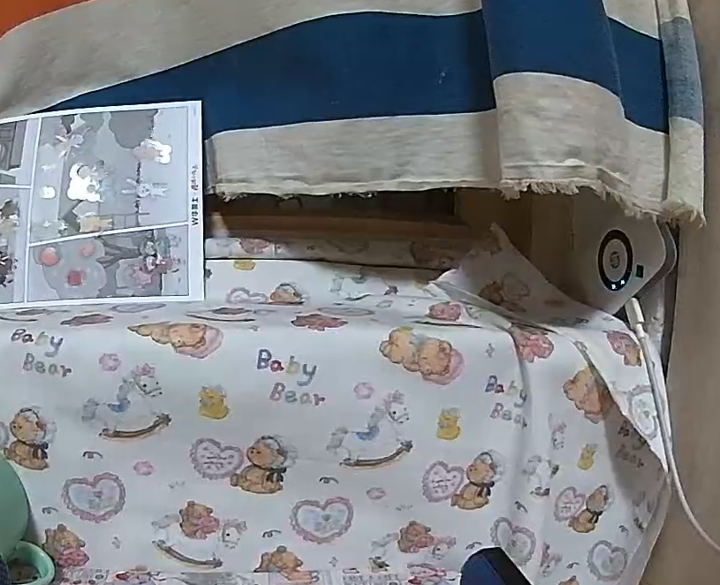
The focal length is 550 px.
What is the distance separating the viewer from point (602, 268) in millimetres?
380

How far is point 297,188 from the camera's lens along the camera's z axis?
339mm

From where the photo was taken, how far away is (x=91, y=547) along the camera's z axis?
10.38 inches

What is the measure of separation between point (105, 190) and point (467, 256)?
0.267m

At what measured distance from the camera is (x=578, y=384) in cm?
31.2

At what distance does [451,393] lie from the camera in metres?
0.299

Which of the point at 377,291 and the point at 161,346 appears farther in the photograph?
the point at 377,291

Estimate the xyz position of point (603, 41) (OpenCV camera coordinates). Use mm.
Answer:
(131, -133, 241)

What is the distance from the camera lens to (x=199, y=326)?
27.3 cm

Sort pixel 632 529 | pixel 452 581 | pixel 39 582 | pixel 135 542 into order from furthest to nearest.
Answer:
pixel 632 529, pixel 452 581, pixel 135 542, pixel 39 582

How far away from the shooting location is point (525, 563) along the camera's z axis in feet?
0.971

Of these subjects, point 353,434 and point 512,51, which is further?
point 353,434

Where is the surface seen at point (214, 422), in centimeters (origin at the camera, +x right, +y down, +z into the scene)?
(-7.5, 6.8, 27.0)

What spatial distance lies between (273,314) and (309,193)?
3.13 inches

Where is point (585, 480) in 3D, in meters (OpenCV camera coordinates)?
(0.157, 0.116, 0.330)

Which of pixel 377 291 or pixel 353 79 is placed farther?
pixel 377 291

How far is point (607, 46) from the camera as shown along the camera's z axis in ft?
0.798

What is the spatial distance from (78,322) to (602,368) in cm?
31.2

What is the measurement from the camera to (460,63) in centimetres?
31.2

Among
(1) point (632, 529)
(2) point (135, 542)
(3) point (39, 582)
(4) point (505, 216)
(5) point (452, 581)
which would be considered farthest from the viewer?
(4) point (505, 216)

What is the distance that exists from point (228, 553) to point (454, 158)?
27.1 centimetres

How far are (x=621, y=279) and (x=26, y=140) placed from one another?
1.462 ft

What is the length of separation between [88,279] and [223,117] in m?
0.151
